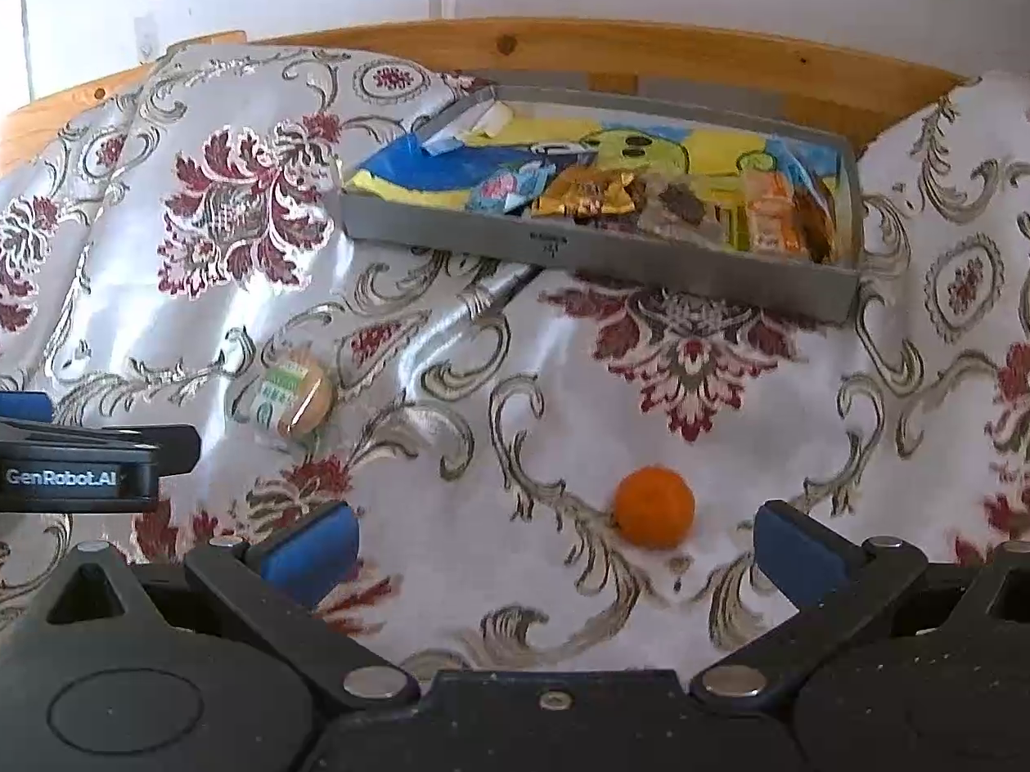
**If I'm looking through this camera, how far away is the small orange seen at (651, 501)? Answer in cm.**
Around 26.9 centimetres.

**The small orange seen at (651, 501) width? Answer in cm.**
Approximately 3.7 centimetres.

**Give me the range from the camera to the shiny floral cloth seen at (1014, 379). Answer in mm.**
It's roughly 230 millimetres from the lens.

